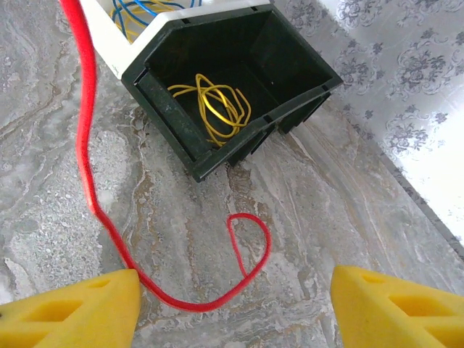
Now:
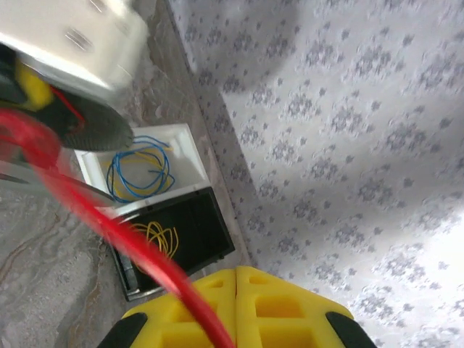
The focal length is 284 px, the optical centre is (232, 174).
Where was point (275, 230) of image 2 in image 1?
[390, 61]
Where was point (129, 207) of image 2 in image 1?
[154, 26]
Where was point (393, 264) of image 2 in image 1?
out of view
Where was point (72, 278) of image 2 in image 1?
[101, 167]
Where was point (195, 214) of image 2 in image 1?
[261, 69]
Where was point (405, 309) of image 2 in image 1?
out of view
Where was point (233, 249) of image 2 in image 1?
[340, 79]
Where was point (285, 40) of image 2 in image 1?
out of view
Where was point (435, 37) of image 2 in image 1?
out of view
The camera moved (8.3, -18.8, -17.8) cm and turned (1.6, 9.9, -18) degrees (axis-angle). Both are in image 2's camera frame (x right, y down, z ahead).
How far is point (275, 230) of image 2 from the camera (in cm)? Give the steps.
Match in image 1: (390, 61)
Lens distortion: small
Without the rotation = (390, 61) rotated by (-1.6, -9.9, 18) degrees = (353, 121)
Shift in y = 121 - 230 = -109 px
Pixels from centre = 121 - 174 = -53 px
Depth = (focal length × move down - pixels from centre × move ahead) / shift = (284 × (-18.8) - (-53) × (-17.8)) / (-109) = (-5339.2 - 943.4) / (-109) = -6282.6 / (-109) = 57.6 cm
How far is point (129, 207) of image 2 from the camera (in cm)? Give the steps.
Match in image 1: (154, 26)
Lens distortion: small
Without the rotation = (154, 26) rotated by (-1.6, -9.9, 18) degrees = (152, 4)
Shift in y = 4 - 207 = -203 px
Pixels from centre = 4 - 174 = -170 px
Depth = (focal length × move down - pixels from centre × move ahead) / shift = (284 × (-18.8) - (-170) × (-17.8)) / (-203) = (-5339.2 - 3026) / (-203) = -8365.2 / (-203) = 41.2 cm
